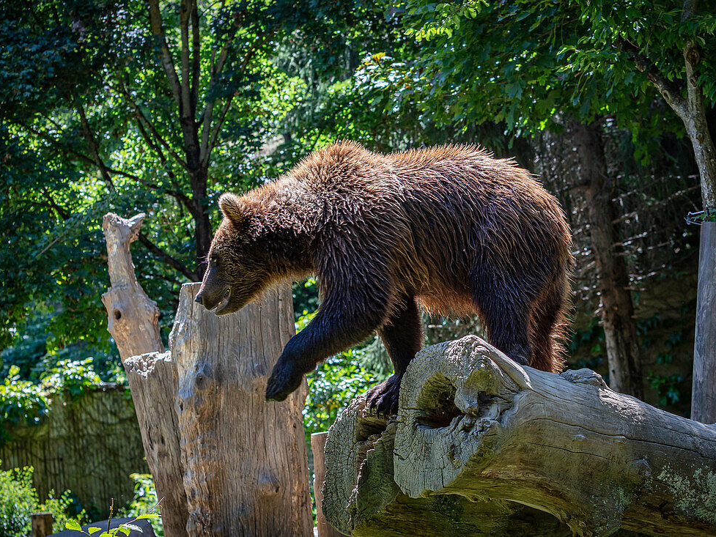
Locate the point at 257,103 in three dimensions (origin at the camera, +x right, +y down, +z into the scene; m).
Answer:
(-1.61, -2.64, 22.26)

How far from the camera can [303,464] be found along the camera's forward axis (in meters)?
9.08

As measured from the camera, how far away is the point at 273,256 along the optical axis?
23.8ft

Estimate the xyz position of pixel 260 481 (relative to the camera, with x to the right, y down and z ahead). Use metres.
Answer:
(-0.60, 1.30, 8.51)

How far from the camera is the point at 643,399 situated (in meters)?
18.3

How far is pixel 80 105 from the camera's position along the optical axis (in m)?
18.8

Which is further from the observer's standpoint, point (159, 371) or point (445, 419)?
point (159, 371)

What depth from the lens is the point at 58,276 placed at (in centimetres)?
1717

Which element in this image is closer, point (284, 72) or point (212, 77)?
point (212, 77)

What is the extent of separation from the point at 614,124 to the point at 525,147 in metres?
1.40

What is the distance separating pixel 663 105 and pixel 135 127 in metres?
12.1

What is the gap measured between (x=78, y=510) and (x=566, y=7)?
1536cm

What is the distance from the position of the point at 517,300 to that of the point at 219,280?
1753mm

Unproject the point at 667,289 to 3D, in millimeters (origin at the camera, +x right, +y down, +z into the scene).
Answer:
(4478, 308, 20172)

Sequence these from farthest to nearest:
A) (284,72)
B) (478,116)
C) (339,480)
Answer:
(284,72) > (478,116) > (339,480)

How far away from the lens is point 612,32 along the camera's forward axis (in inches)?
338

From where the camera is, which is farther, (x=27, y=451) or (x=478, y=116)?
(x=27, y=451)

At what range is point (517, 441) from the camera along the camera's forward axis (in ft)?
14.8

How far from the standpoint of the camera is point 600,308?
17.1 metres

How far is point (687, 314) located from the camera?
1991 centimetres

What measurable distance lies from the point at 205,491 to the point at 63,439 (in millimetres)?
15667

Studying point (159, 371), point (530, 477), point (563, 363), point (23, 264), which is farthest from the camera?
point (23, 264)

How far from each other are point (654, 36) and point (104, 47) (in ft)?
36.4
